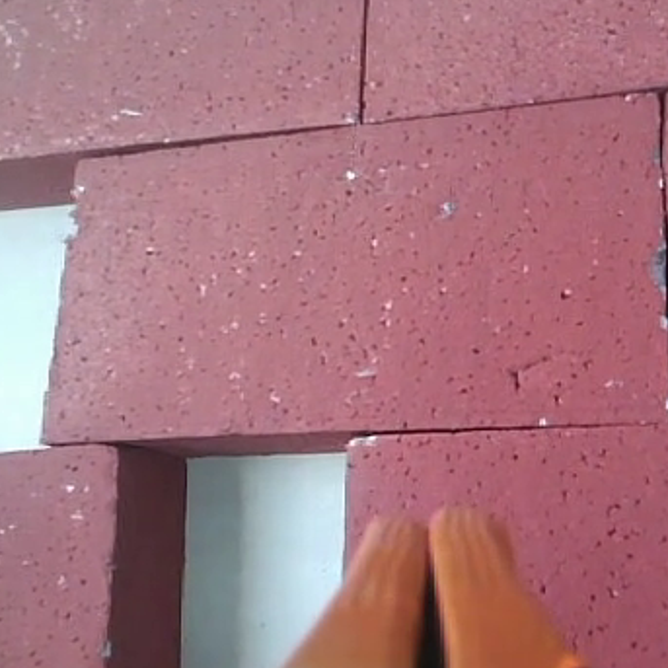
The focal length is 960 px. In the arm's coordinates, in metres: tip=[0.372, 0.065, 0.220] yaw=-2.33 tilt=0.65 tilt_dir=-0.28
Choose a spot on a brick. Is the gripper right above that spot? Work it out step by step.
Brick: at (0, 589)
Where the gripper would land: (625, 561)
Gap right in the picture ≈ -0.230 m
Gap up in the picture ≈ -0.015 m
Picture right, in the arm's axes = (cos(yaw), sin(yaw)) = (cos(-2.33), sin(-2.33)) = (-0.688, -0.725)
Picture up, in the arm's axes = (-sin(yaw), cos(yaw)) = (0.725, -0.688)
Move = gap right · picture right + gap up · picture up = -0.230 · (-0.688, -0.725) + (-0.015) · (0.725, -0.688) = (0.147, 0.177) m
Target = tip + move = (0.372, 0.065) + (0.147, 0.177) = (0.519, 0.242) m
Distance to move = √(0.147² + 0.177²) = 0.230 m
Lined up (within 0.02 m)? 0.230 ≥ 0.02, so no
